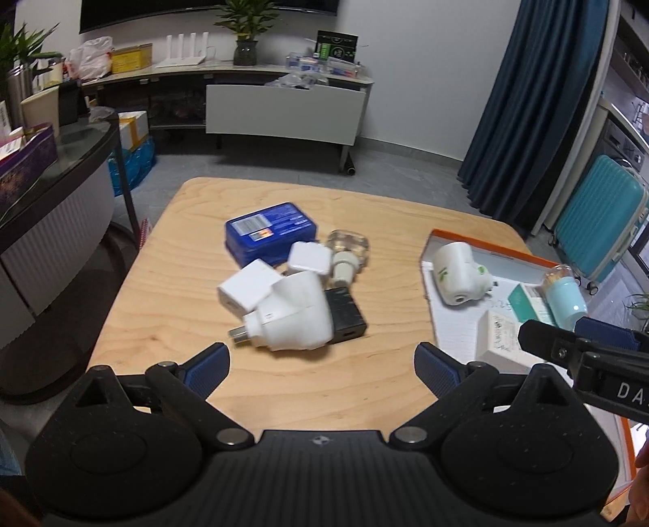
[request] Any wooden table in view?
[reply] yes
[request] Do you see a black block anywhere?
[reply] yes
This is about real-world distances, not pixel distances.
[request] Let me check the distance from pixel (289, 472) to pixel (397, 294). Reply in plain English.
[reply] The distance is about 28.1cm.
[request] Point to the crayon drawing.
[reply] I can't see the crayon drawing here.
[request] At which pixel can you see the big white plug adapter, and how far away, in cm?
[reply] (295, 315), 21.6cm
